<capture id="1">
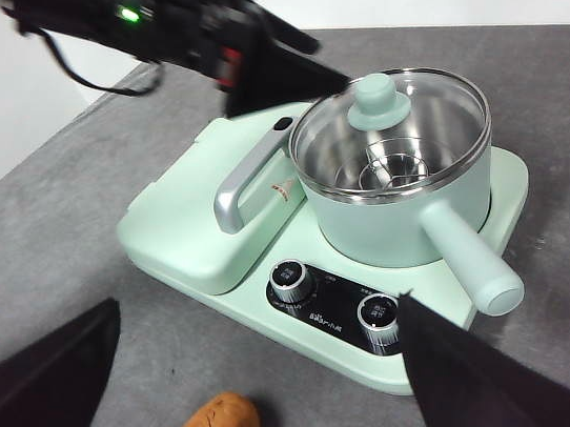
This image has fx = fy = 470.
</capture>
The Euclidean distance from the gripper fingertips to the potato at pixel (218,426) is 0.281 meters.
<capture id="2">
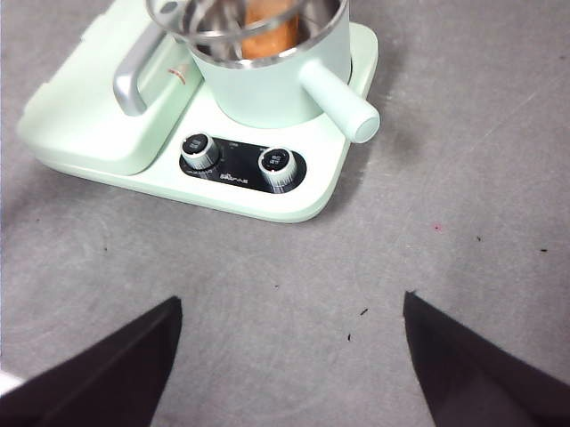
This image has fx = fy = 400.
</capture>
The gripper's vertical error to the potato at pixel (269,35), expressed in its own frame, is 0.090 meters up.
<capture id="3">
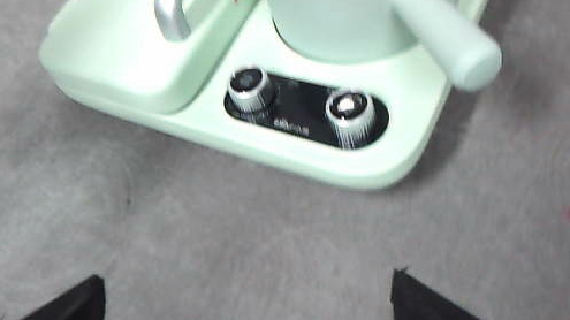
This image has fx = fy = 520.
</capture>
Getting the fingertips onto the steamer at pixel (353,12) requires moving 0.073 meters right, 0.041 meters up and 0.267 meters forward.
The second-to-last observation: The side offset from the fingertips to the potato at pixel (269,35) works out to 0.021 meters left.
